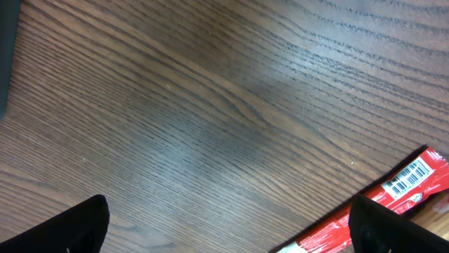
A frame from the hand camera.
How far does the red stick packet sit to either side of the jaws (cm)? Use a full sentence. Lining my fingers up with the red stick packet takes a sideways move of 14.4 cm right.
how far ahead along the gripper direction is the red stick packet
Report lengths in cm. Use a full sentence. Along where the gripper points, the separation between its tips and the red stick packet is 6.2 cm.
